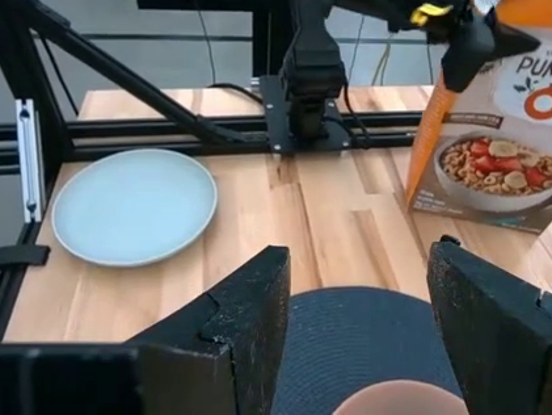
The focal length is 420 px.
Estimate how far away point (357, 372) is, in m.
0.432
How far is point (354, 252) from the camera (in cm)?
54.5
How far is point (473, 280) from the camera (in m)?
0.080
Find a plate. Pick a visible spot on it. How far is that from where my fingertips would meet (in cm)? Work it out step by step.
Where the fingertips would meet: at (365, 253), depth ≈ 10.9 cm
Plate: at (137, 204), depth ≈ 55.5 cm
Forward = object depth − fingertip depth = 55.5 − 10.9 = 44.6 cm
Right of the fingertips ≈ -25.7 cm
Down from the fingertips ≈ 1.2 cm
Total distance = √(forward² + right² + down²) = √(44.6² + (-25.7)² + 1.2²) = 51.5 cm
